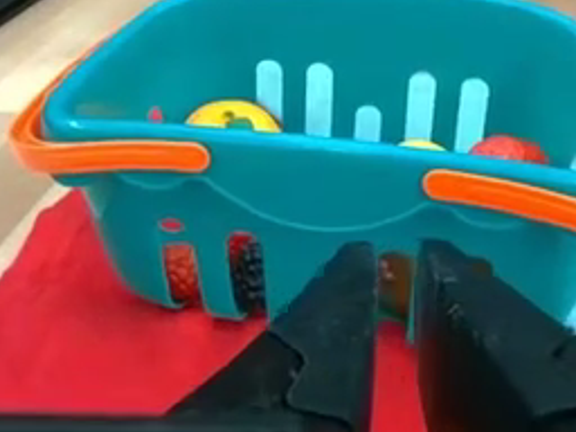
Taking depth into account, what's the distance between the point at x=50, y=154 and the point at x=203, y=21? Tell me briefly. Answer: 14.0 cm
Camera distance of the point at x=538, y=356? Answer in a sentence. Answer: I'd estimate 6.9 cm.
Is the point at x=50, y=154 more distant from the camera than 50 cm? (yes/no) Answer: no
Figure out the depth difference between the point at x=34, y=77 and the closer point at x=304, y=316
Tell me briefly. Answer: Roughly 42.6 cm farther from the camera.
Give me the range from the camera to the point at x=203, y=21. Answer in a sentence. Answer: I'd say 36.0 cm.
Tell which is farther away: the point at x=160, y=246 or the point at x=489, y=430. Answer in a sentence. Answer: That's the point at x=160, y=246.
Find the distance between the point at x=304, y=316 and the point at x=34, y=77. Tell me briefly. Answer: Looks like 47.3 cm.
